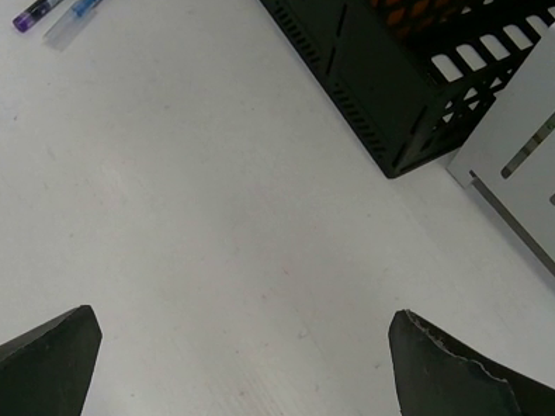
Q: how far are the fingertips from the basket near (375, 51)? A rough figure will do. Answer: Around 23 centimetres.
